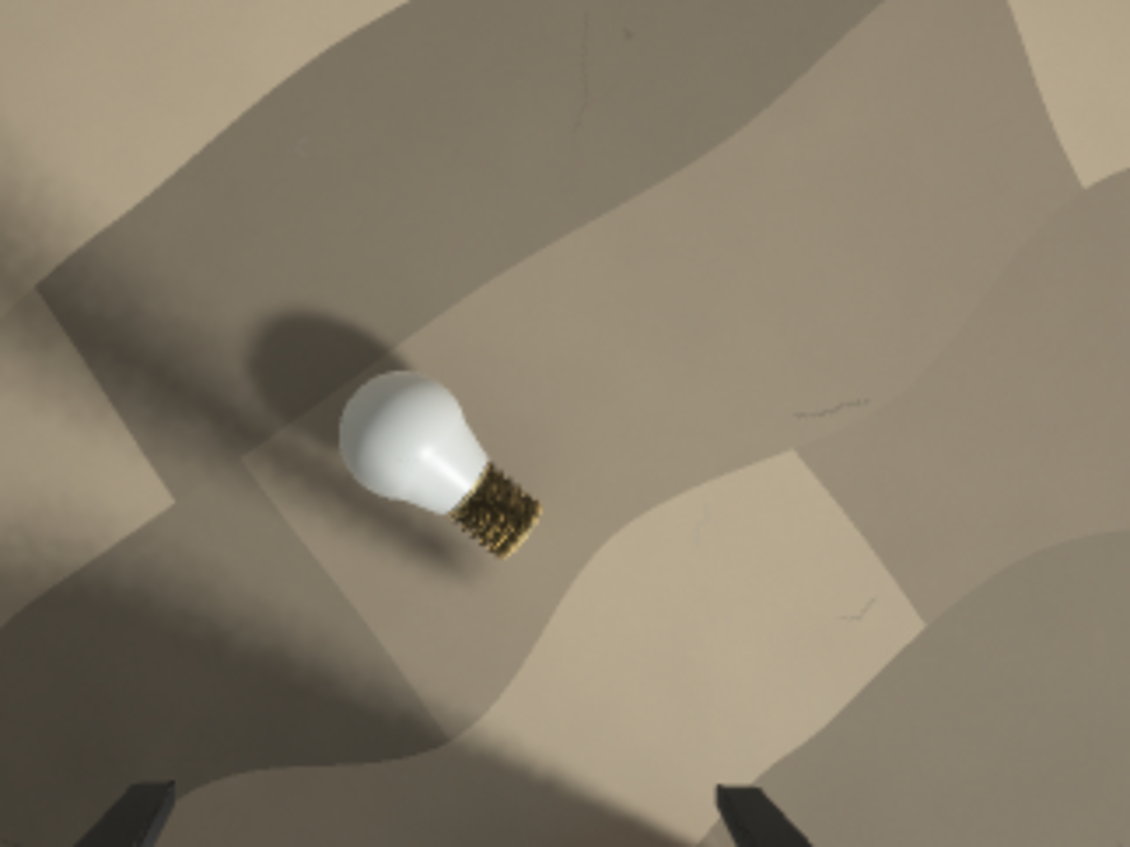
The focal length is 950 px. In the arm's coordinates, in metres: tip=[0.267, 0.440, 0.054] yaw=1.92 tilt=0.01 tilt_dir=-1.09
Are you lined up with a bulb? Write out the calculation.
Bulb: pixel (432, 460)
Spot straight below the gripper: (446, 682)
Error right in the picture ≈ -0.003 m
Error up in the picture ≈ 0.051 m
Picture right, in the arm's axes = (cos(yaw), sin(yaw)) = (cos(1.92), sin(1.92)) = (-0.342, 0.940)
Picture up, in the arm's axes = (-sin(yaw), cos(yaw)) = (-0.940, -0.342)
Move = error right × picture right + error up × picture up = -0.003 × (-0.342, 0.940) + 0.051 × (-0.940, -0.342) = (-0.047, -0.020) m
New position = tip + move = (0.267, 0.440) + (-0.047, -0.020) = (0.220, 0.420) m
Distance to move = √((-0.047)² + (-0.020)²) = 0.051 m
Lined up (within 0.02 m)? 0.051 ≥ 0.02, so no
